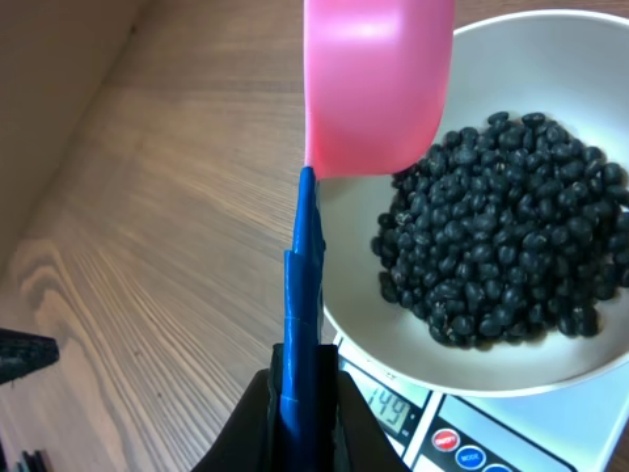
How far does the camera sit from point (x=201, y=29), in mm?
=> The camera is 597 mm from point (x=201, y=29).
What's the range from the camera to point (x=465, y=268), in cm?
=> Around 20.8 cm.
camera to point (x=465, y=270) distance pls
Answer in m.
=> Roughly 0.207 m from the viewpoint.
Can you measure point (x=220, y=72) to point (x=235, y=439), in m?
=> Just about 0.528 m.
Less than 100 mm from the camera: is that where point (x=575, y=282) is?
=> No
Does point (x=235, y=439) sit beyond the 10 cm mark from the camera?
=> No
